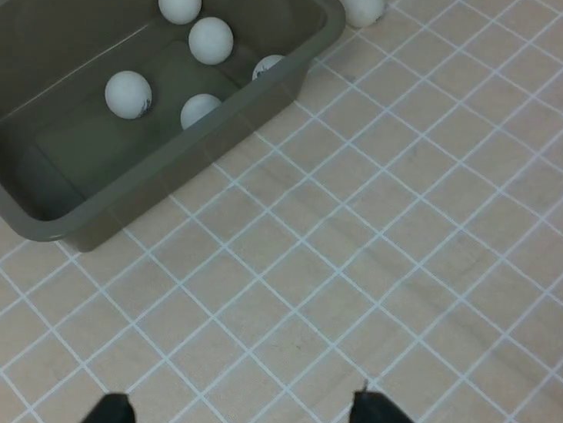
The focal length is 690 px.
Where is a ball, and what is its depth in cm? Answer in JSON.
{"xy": [209, 38], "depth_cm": 60.8}
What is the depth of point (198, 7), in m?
0.640
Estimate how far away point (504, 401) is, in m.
0.481
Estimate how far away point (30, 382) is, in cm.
51.2
